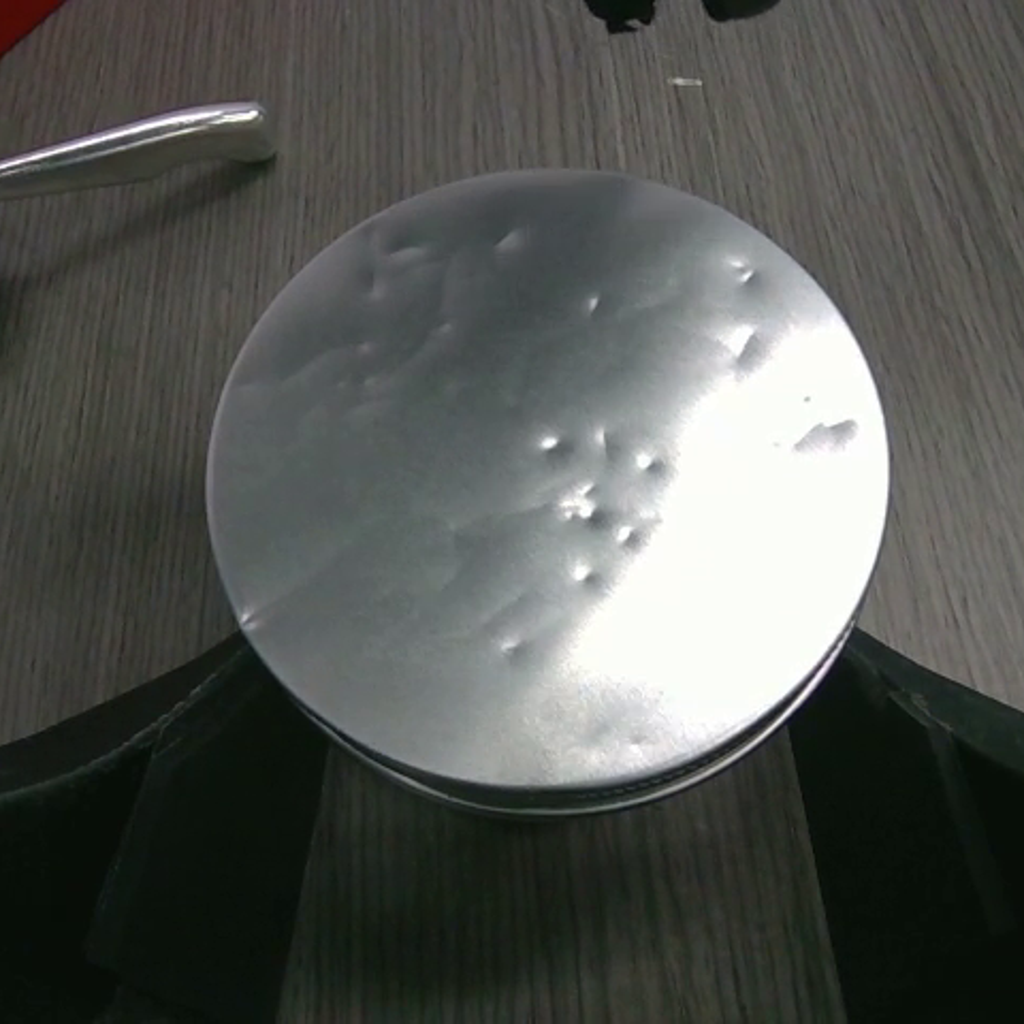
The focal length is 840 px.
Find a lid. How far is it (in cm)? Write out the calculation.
Pixel: (547, 457)
Opposite edges: (208, 489), (886, 489)
Apparent size = 886 − 208 = 678 px
Physical size ≈ 7.9 cm
Depth = focal length × physical size ÷ apparent size = 840 × 7.9 ÷ 678 = 9.8 cm
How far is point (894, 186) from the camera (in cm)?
19.9
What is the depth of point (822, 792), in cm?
12.4
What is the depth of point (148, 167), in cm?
19.5
